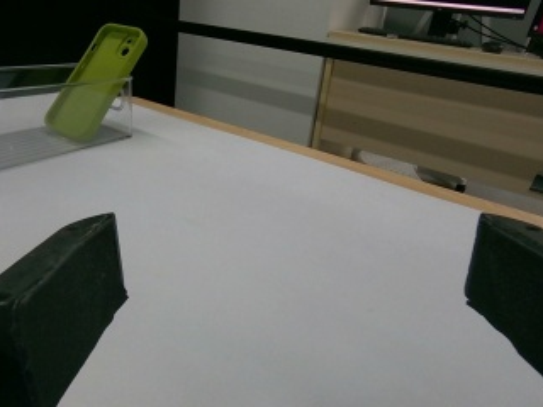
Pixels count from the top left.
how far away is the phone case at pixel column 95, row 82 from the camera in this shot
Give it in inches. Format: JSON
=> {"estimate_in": 15.1}
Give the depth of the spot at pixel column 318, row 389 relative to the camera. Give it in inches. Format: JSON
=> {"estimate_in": 7.1}
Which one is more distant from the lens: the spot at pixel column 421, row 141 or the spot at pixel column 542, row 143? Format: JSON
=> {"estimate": "spot at pixel column 421, row 141"}
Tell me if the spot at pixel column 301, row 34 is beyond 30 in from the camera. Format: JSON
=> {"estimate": true}
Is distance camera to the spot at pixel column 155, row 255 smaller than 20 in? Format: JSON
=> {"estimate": true}
